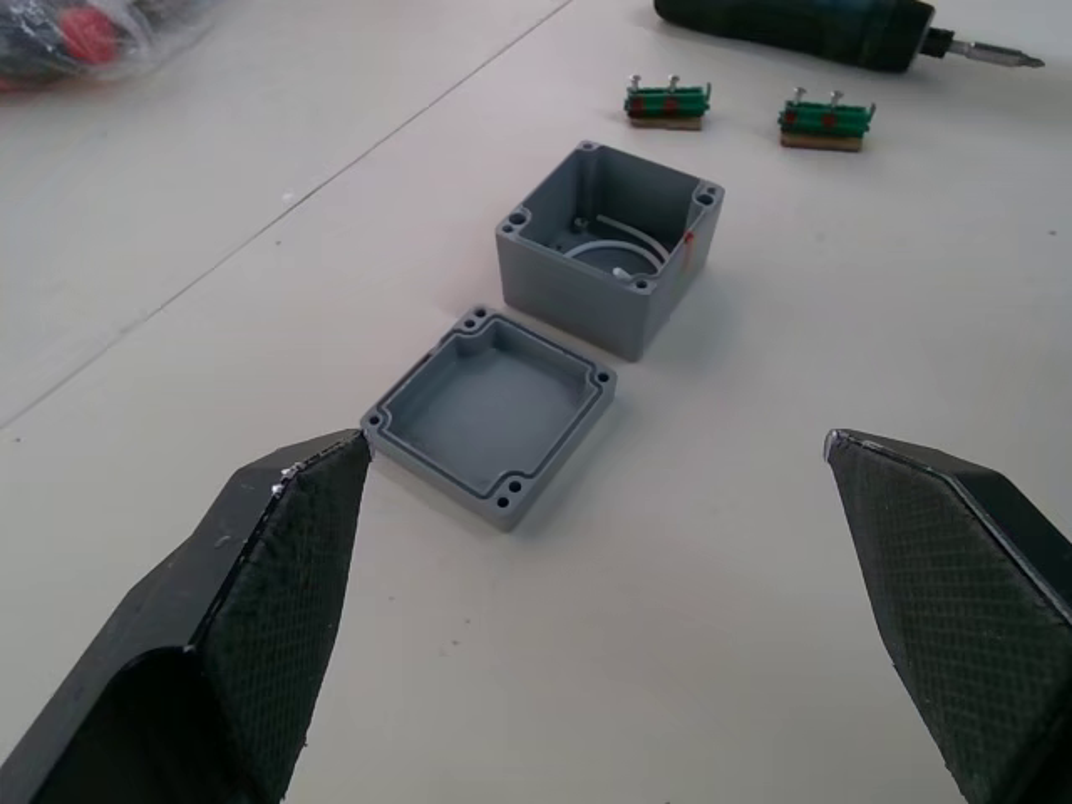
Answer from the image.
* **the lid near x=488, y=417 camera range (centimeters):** 26.8
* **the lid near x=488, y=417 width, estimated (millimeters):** 73
